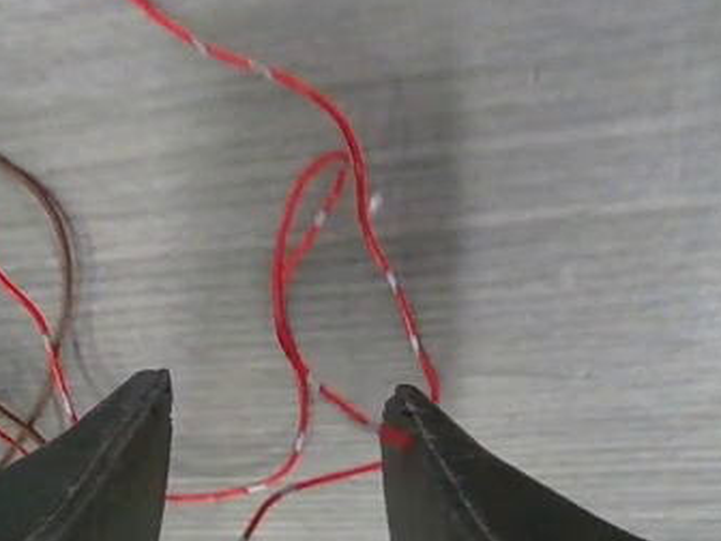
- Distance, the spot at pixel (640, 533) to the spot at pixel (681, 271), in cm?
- 5.6 centimeters
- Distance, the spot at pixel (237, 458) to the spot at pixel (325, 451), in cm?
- 2.0 centimeters
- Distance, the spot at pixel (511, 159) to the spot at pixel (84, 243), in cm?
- 8.7 centimeters
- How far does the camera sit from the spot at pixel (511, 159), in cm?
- 15.6 centimeters
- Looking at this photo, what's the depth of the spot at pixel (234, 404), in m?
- 0.178 meters
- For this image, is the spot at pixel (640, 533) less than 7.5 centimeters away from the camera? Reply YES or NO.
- NO
